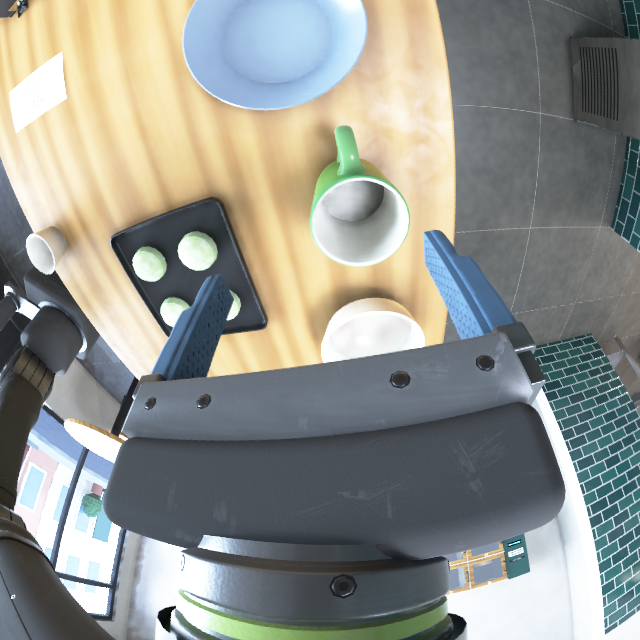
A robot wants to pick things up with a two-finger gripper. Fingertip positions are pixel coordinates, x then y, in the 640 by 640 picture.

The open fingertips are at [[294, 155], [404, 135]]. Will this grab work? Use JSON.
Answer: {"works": false, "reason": "off_balance"}

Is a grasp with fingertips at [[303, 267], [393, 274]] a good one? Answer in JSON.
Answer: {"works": false, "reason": "misses"}

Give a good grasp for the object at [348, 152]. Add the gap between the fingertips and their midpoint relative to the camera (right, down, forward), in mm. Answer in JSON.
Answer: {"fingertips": [[308, 188], [392, 179]], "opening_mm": 90, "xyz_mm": [33, -144, 280]}

